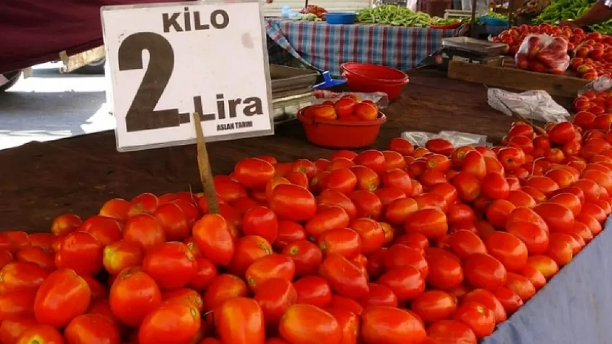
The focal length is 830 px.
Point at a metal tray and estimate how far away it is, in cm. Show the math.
Position in the image: (474, 45)
Edges: (441, 41), (505, 50)
Apparent size = √((505 − 441)² + (50 − 41)²) = 65 px
Actual size ≈ 21.9 cm
Depth = focal length × actual size ÷ apparent size = 830 × 21.9 ÷ 65 = 279.6 cm
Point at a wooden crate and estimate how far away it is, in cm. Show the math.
Position in the image: (516, 78)
Edges: (449, 70), (585, 85)
Apparent size = √((585 − 449)² + (85 − 70)²) = 137 px
Actual size ≈ 44.8 cm
Depth = focal length × actual size ÷ apparent size = 830 × 44.8 ÷ 137 = 271.4 cm
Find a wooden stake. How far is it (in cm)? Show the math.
Position in the image: (204, 167)
Edges: (194, 112), (213, 212)
Apparent size = √((213 − 194)² + (212 − 112)²) = 102 px
Actual size ≈ 17.5 cm
Depth = focal length × actual size ÷ apparent size = 830 × 17.5 ÷ 102 = 142.4 cm
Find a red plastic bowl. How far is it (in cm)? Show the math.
Position in the image: (341, 131)
Edges: (304, 131), (377, 132)
Apparent size = √((377 − 304)² + (132 − 131)²) = 73 px
Actual size ≈ 17.2 cm
Depth = focal length × actual size ÷ apparent size = 830 × 17.2 ÷ 73 = 195.6 cm
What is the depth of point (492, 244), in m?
1.49
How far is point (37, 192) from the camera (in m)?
1.69
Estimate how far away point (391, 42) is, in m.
4.08
